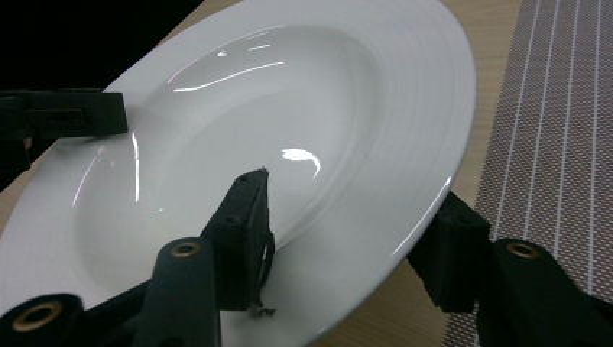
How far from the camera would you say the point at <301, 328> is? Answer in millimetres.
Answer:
Approximately 67 millimetres.
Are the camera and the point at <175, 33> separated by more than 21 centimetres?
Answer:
Yes
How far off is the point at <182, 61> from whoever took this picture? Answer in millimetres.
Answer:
Estimated at 194 millimetres.
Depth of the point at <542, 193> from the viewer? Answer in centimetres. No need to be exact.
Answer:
Depth: 17 centimetres.
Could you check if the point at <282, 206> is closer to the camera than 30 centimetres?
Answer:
Yes
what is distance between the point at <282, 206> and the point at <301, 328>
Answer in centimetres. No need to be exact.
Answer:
My estimate is 6 centimetres.
